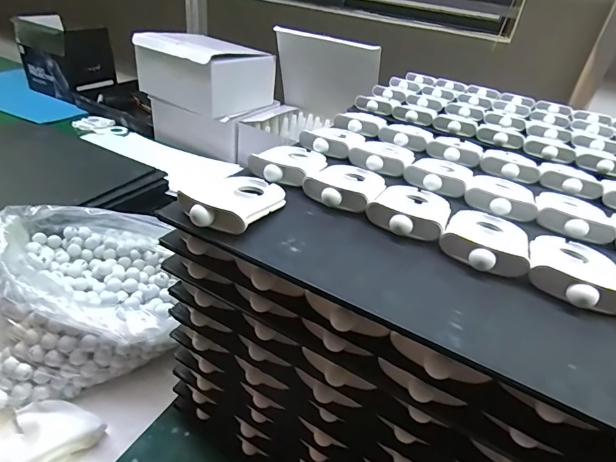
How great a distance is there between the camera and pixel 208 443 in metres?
0.385

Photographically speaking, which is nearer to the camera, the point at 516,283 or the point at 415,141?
the point at 516,283

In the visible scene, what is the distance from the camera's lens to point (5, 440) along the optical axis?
1.176 feet

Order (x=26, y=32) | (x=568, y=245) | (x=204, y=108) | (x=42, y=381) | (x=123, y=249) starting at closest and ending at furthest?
(x=568, y=245)
(x=42, y=381)
(x=123, y=249)
(x=204, y=108)
(x=26, y=32)

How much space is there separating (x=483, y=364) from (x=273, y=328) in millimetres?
143

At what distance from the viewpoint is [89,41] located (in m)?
1.054

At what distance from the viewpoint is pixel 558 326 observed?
23.7 cm

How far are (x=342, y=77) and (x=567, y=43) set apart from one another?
0.930 meters

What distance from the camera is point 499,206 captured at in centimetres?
33.3

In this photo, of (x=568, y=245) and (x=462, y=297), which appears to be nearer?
(x=462, y=297)

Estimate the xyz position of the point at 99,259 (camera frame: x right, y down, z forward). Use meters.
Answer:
(-0.267, 0.037, 0.512)

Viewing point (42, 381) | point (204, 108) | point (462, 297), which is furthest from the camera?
point (204, 108)

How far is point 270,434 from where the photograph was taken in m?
0.380

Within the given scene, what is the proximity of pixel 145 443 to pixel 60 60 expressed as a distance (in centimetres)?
102.2

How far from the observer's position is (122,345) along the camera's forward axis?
1.324 ft

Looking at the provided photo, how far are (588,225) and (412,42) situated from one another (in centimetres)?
137.9

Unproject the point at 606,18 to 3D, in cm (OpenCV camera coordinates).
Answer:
(88.7, -63.1, 118.7)

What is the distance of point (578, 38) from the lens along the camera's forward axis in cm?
125.4

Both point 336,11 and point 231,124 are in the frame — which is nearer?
point 231,124

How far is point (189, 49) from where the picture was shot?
795mm

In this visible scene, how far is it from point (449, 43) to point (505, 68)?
21.6cm

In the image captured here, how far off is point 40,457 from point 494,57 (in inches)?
63.39

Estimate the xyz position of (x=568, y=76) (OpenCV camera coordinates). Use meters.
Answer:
(0.855, -0.505, 1.309)
